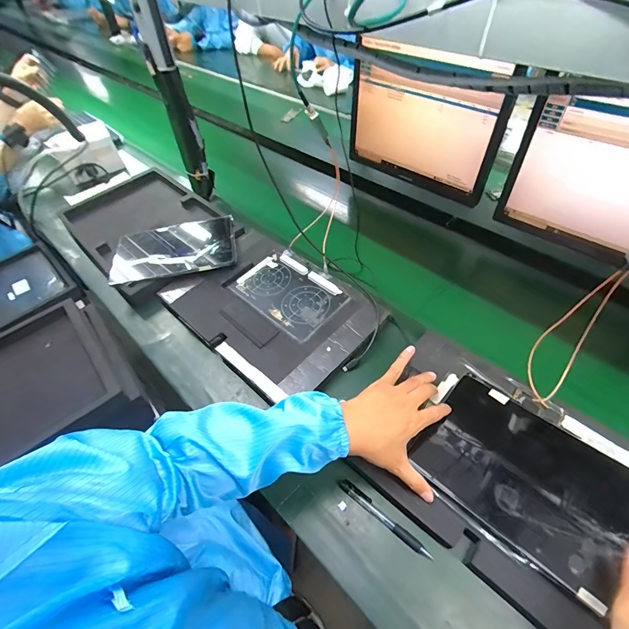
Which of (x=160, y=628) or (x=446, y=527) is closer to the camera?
(x=160, y=628)

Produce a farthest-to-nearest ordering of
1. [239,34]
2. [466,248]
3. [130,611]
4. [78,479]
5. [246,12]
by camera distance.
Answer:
[239,34] > [466,248] > [246,12] > [78,479] > [130,611]

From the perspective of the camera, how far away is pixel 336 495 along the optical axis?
0.472 metres

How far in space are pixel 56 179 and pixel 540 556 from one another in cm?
98.4

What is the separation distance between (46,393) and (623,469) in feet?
2.642

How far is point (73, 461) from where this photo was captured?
0.298m

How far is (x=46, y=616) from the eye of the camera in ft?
0.633

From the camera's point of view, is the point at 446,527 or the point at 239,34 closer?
the point at 446,527

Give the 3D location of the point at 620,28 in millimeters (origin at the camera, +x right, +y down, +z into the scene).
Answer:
(232, -216, 266)

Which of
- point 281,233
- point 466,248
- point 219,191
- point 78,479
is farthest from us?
point 281,233

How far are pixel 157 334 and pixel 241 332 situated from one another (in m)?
0.152

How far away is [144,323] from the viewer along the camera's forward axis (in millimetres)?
643

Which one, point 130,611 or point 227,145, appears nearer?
point 130,611

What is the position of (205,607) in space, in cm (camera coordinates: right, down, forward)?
(-10.6, 28.5, 34.1)

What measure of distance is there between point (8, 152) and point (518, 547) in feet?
3.224

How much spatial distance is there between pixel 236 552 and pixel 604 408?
81.6cm

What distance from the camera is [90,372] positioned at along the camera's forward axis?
0.573 metres

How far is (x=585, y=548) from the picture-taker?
1.260 feet

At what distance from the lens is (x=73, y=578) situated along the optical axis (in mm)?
222

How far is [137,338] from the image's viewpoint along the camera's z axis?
1.988 ft

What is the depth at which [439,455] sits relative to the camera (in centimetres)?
47.3

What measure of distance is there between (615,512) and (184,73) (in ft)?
4.472

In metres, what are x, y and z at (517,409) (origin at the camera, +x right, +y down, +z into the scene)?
(0.287, 0.134, 0.497)
